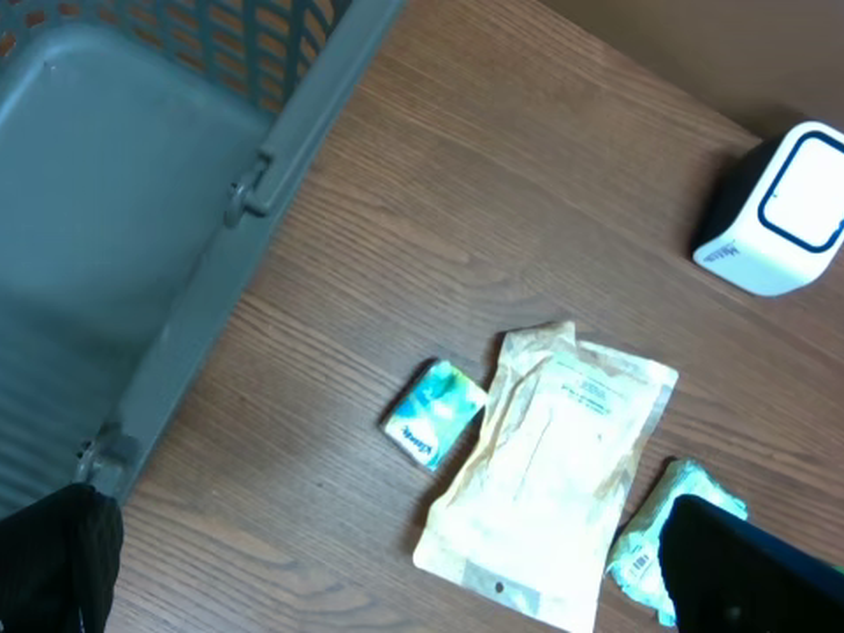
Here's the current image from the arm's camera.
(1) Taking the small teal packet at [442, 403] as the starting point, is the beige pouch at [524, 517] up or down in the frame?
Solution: down
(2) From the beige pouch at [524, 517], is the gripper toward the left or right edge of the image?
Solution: left
